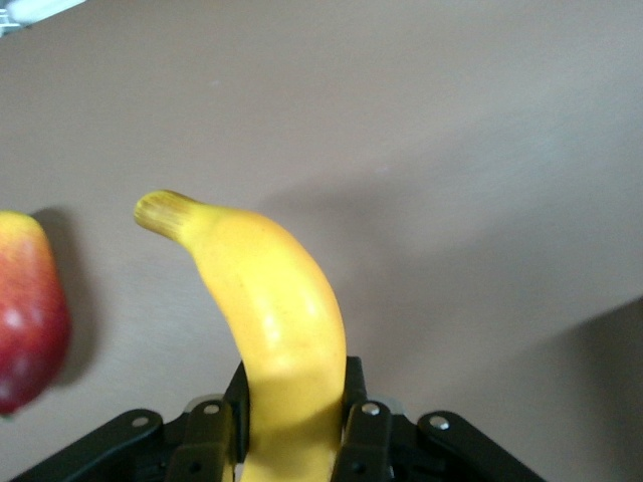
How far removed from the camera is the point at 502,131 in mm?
263

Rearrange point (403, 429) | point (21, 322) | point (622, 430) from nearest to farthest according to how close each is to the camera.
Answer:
1. point (403, 429)
2. point (21, 322)
3. point (622, 430)

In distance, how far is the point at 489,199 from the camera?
263mm

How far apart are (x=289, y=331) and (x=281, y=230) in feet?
0.121

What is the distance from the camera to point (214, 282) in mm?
133

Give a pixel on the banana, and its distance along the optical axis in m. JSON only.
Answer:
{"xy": [271, 310], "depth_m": 0.123}

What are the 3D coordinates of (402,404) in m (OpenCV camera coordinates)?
(0.052, 0.107, 0.260)

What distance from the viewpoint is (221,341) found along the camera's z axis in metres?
0.262

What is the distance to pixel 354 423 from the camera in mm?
110

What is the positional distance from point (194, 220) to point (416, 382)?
0.192 metres

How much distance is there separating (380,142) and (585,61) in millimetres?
151

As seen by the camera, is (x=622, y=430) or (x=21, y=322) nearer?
(x=21, y=322)

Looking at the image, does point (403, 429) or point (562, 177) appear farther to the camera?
point (562, 177)

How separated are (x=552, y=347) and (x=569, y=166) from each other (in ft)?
0.406

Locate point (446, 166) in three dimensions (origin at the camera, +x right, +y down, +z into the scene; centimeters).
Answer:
(8.3, -5.4, 26.3)

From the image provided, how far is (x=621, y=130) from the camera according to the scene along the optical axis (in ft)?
0.862

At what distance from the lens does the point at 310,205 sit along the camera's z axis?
0.264 m

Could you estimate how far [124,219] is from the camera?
0.867ft
